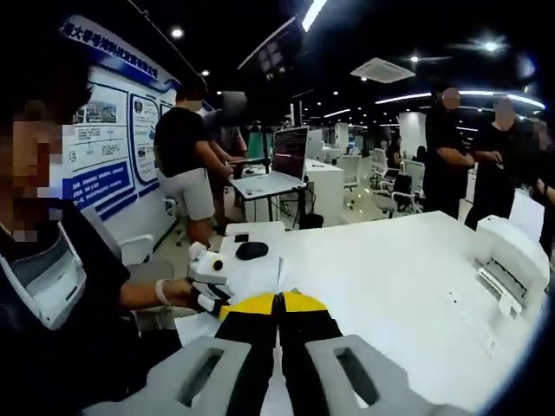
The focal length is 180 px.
### What's the camera depth reading for the spot at pixel (296, 257)? Round it.
approx. 52 cm

### distance from camera to the spot at pixel (290, 268)? Round it.
approx. 48 cm

### Find the depth of the spot at pixel (146, 159). Round it.
approx. 171 cm

### Tell me how far into the scene the spot at pixel (308, 269) sits, measured from the camera. Round it.
approx. 47 cm

